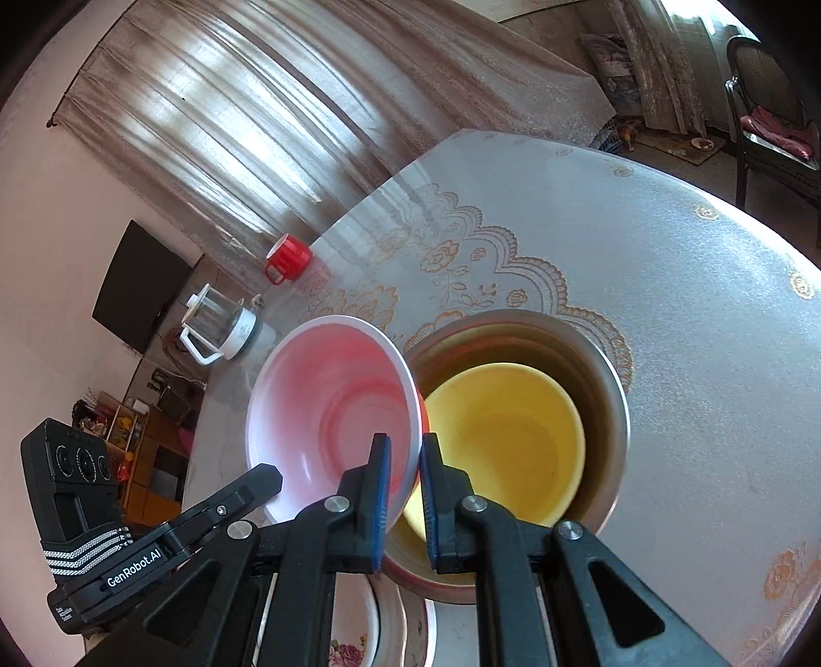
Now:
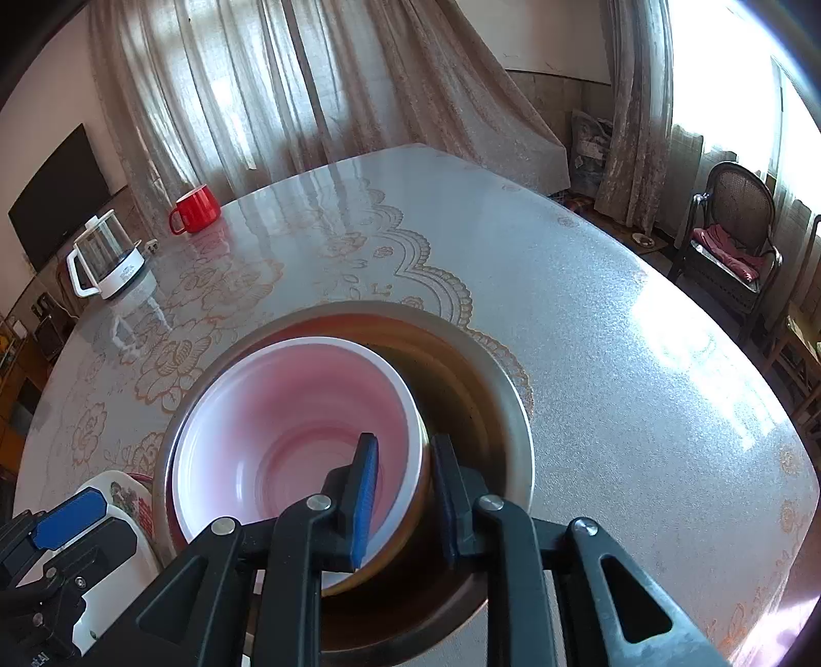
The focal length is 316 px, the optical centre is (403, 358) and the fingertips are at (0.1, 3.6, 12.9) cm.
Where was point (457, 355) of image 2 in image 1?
[560, 340]
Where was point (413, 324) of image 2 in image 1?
[521, 321]
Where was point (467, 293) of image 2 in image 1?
[559, 274]
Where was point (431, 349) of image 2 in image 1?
[540, 339]
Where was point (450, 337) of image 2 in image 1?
[552, 326]
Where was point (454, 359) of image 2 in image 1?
[558, 343]
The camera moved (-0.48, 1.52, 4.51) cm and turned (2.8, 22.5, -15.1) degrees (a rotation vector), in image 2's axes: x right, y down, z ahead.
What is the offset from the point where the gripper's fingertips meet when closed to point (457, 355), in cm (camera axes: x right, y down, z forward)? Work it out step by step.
Same point in image 1: (560, 340)
Lens distortion: too large to triangulate
Estimated depth ≈ 14.2 cm
Right of the camera = (x − centre x) × depth ÷ focal length = (457 − 403) × 14.2 ÷ 316 = 2.4 cm
Down from the camera = (y − centre y) × depth ÷ focal length = (355 − 358) × 14.2 ÷ 316 = -0.1 cm
Offset = (right, down, depth) − fingertips = (2.4, -0.1, 14.2) − (0.1, 3.6, 12.9) = (2.3, -3.7, 1.3) cm
Between the fingers? no
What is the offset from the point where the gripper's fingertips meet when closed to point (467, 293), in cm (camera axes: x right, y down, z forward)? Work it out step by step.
Same point in image 1: (559, 274)
Lens distortion: too large to triangulate
Estimated depth ≈ 24.9 cm
Right of the camera ≈ 5.2 cm
Down from the camera ≈ -5.3 cm
Offset = (right, down, depth) − fingertips = (5.2, -5.3, 24.9) − (0.1, 3.6, 12.9) = (5.1, -8.9, 12.0) cm
Between the fingers? no
